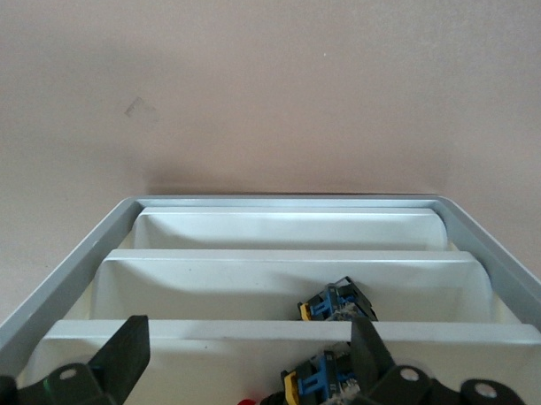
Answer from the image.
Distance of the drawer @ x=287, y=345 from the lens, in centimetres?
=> 16.8
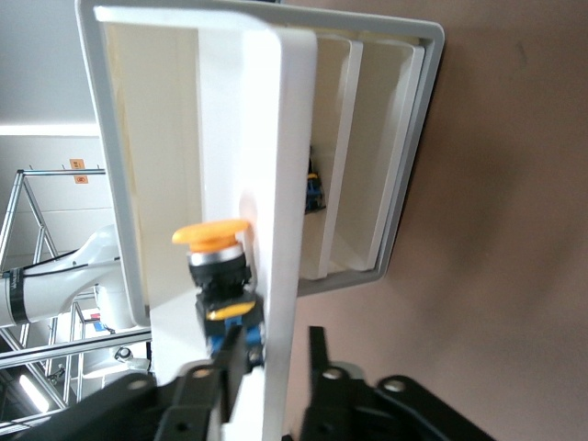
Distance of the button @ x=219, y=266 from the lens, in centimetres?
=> 17.9
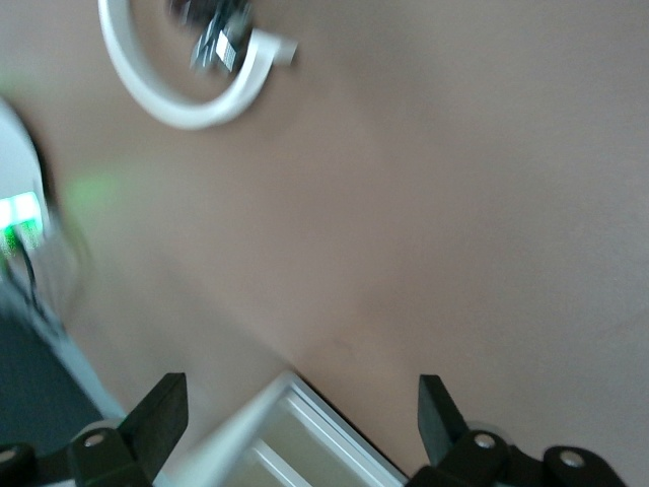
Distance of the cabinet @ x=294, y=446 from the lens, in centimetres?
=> 40.4
